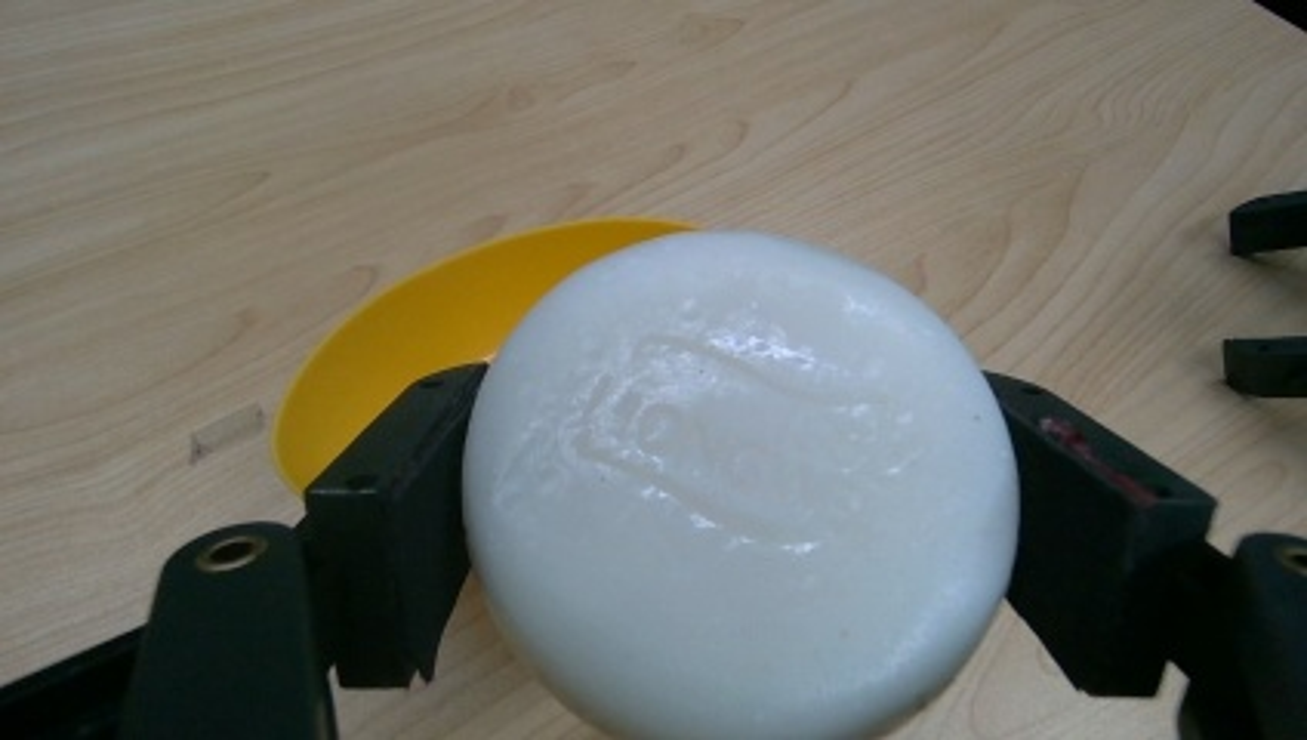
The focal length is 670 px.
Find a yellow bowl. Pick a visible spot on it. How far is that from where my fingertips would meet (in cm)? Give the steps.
Where the fingertips would meet: pixel (710, 415), depth ≈ 11.4 cm
Yellow bowl: pixel (402, 337), depth ≈ 17.2 cm
Forward = object depth − fingertip depth = 17.2 − 11.4 = 5.8 cm
Right of the fingertips ≈ -7.4 cm
Down from the fingertips ≈ -1.6 cm
Straight-line distance = √(forward² + right² + down²) = √(5.8² + (-7.4)² + (-1.6)²) = 9.5 cm
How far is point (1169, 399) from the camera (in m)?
0.239
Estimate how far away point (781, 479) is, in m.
0.070
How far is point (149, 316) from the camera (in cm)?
21.8
